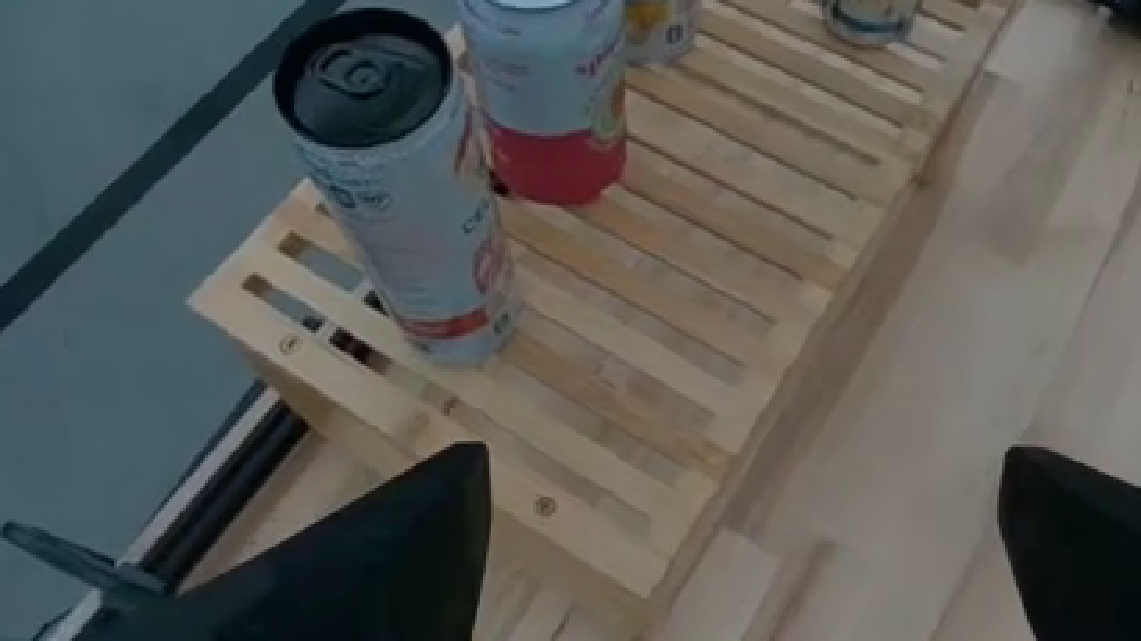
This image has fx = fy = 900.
- How broad is the can seen at (367, 84)?
- Around 51 mm across.
